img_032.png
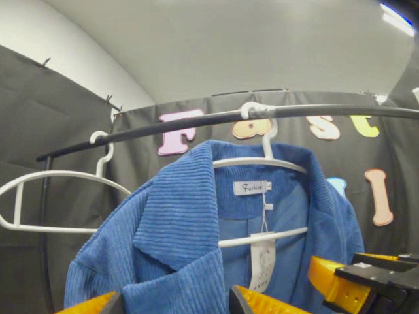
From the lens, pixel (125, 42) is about 1824 mm away.
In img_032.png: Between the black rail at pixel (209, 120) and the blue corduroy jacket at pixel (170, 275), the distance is 236 mm.
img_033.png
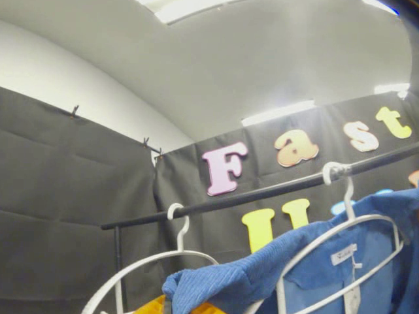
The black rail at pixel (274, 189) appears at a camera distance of 291 mm.
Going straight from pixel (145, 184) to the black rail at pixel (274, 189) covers 1120 mm.
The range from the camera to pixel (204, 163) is 1266 mm.
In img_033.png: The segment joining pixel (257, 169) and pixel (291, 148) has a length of 235 mm.
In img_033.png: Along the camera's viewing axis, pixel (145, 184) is 1280 mm out.
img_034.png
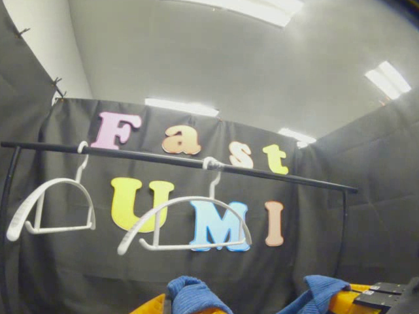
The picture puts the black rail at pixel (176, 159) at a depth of 413 mm.
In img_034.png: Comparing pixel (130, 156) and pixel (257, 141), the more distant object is pixel (257, 141).
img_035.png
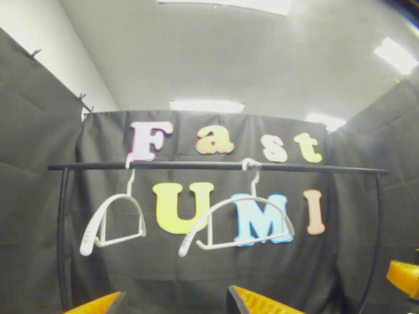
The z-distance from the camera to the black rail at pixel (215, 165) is 458 mm.
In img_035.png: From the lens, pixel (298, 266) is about 884 mm away.
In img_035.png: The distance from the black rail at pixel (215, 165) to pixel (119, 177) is 814 mm.
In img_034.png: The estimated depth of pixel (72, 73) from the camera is 1769 mm.
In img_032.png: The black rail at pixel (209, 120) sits 298 mm from the camera.
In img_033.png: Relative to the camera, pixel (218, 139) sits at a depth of 1333 mm.
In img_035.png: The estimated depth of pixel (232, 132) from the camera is 1340 mm.
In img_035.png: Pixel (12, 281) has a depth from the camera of 409 mm.
